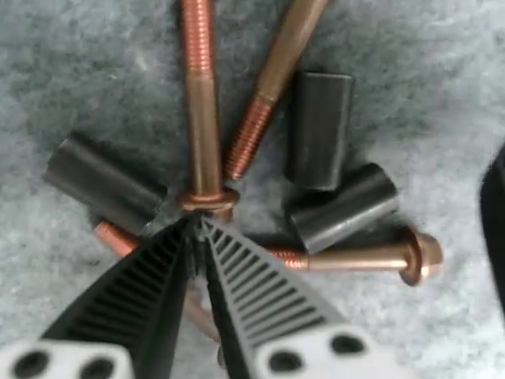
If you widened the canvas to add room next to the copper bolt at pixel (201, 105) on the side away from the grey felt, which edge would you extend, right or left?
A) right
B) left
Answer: A
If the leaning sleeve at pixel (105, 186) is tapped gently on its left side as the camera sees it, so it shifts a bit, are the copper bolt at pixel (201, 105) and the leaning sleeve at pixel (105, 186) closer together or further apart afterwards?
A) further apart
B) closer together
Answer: B
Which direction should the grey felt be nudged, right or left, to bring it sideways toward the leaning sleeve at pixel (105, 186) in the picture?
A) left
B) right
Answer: B
